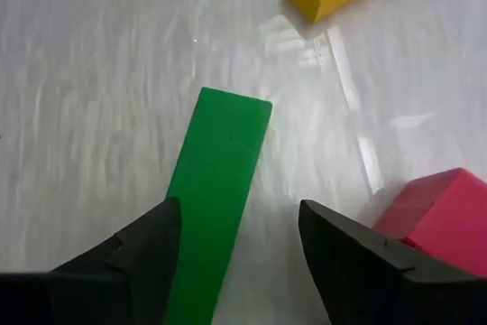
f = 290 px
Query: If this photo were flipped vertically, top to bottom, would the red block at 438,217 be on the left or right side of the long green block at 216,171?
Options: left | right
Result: right
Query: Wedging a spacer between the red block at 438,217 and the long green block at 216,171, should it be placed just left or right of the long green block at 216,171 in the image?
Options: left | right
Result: right
